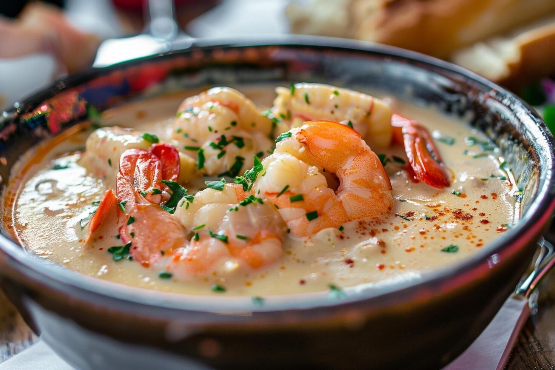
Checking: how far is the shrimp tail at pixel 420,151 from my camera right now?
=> 10.5 inches.
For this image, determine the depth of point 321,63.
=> 12.9 inches.
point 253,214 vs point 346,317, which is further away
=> Point 253,214.
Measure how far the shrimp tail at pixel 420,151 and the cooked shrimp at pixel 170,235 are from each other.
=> 3.5 inches.
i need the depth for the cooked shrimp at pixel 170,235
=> 8.9 inches.
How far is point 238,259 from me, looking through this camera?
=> 8.6 inches.
